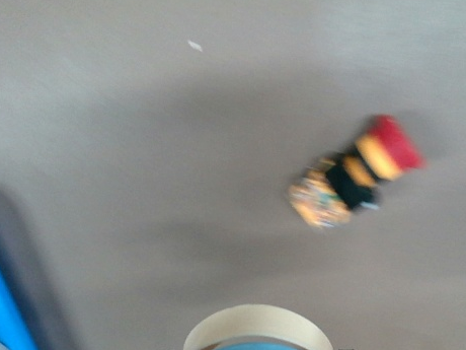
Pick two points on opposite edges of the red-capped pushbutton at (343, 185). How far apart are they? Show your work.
True size: about 7.9 cm
Endpoints: (302, 218), (408, 136)
Size in pixels = sqrt((408 - 302)^2 + (218 - 136)^2) = 134 px
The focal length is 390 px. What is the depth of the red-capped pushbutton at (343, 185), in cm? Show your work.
Depth = focal length * true size / size in pixels = 390 * 7.9 / 134 = 23.0 cm
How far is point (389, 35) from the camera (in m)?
0.226
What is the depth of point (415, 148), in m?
0.249
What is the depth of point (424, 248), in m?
0.274
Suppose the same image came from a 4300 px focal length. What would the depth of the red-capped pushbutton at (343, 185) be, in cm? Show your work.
Depth = focal length * true size / size in pixels = 4300 * 7.9 / 134 = 253.5 cm
